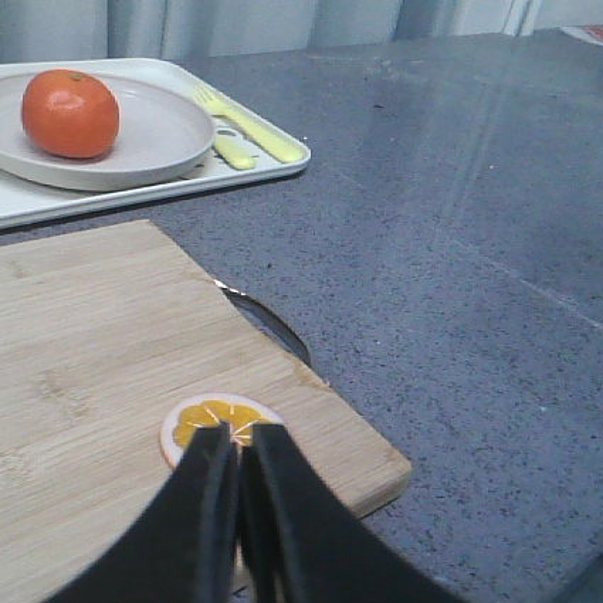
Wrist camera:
For my lab report, what is the width of the orange at (70,112)?
A: 6.9 centimeters B: 15.0 centimeters C: 10.1 centimeters D: 22.2 centimeters
Answer: A
Estimate, in the real 3D scene, the distance from the plate at (168,134) to the orange at (70,112).
A: 12.2 centimeters B: 6.0 centimeters
Answer: A
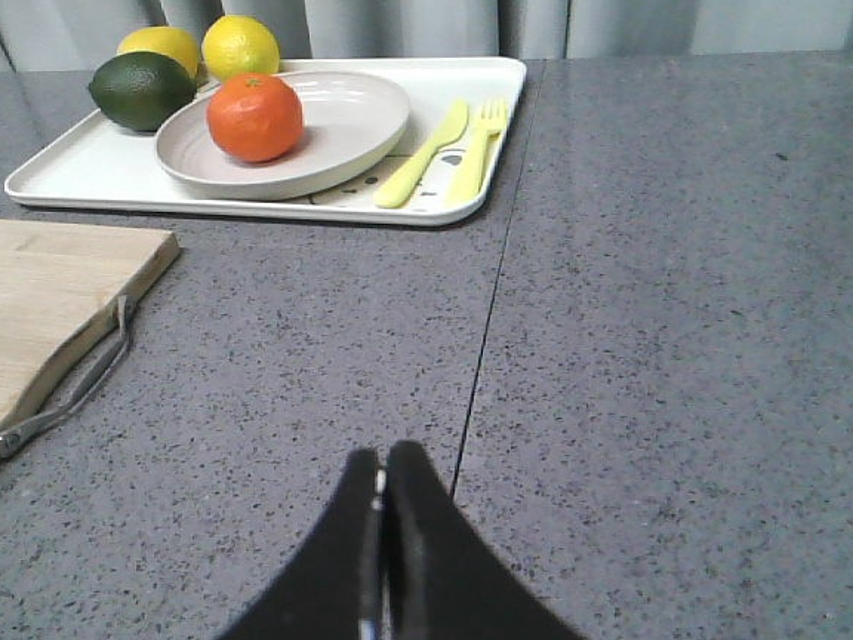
Estimate, in the real 3D scene, the distance from the plate at (354,111) to the cutting board at (12,295).
A: 14.8 centimeters B: 30.8 centimeters C: 7.1 centimeters D: 64.0 centimeters
Answer: B
